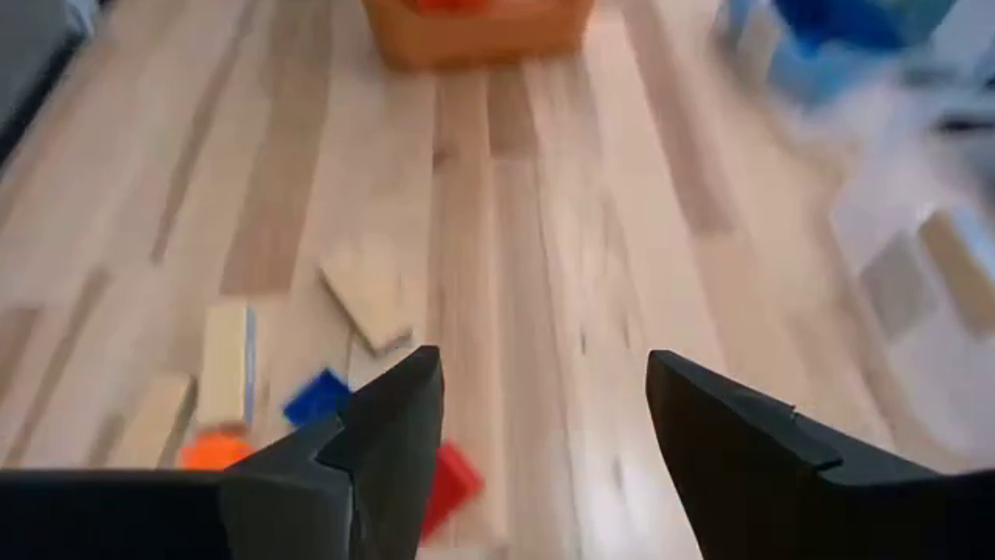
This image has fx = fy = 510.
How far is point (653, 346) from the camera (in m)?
0.300
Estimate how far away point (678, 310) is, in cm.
31.3
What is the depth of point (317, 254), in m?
0.337
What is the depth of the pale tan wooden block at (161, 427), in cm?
28.0
